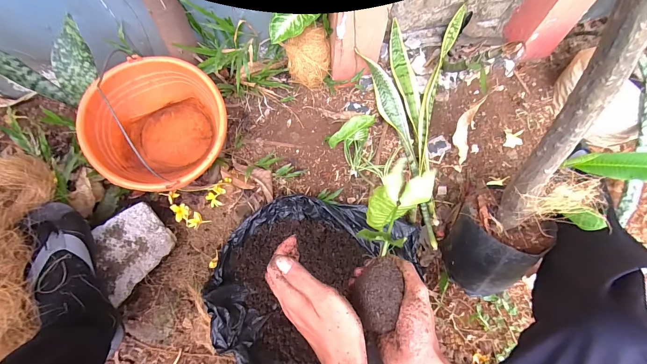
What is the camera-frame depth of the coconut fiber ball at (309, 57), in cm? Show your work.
Edge pixels: (312, 25), (312, 90)
True size parallel to the image plane ≈ 15.4 cm
Apparent size = 90 - 25 = 65 px
Focal length ≈ 300 px
Distance from the camera = focal length · true size / apparent size = 300 · 15.4 / 65 = 71.1 cm
